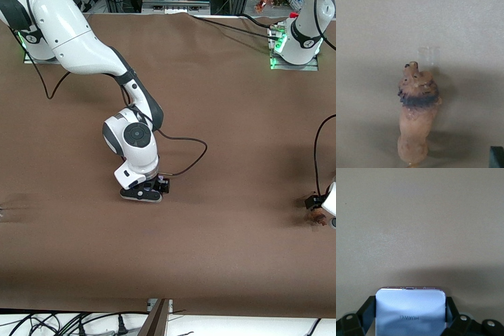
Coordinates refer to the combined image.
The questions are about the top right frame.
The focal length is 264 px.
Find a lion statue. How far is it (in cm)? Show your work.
Location: (415, 120)
Endpoints: (400, 117), (435, 117)
Span in the image = 435 - 400 = 35 px
Real span ≈ 3.0 cm
Depth = focal length * real span / span in the image = 264 * 3.0 / 35 = 22.6 cm
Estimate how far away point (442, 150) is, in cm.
27.3
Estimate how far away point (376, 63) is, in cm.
27.8
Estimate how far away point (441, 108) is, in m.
0.272
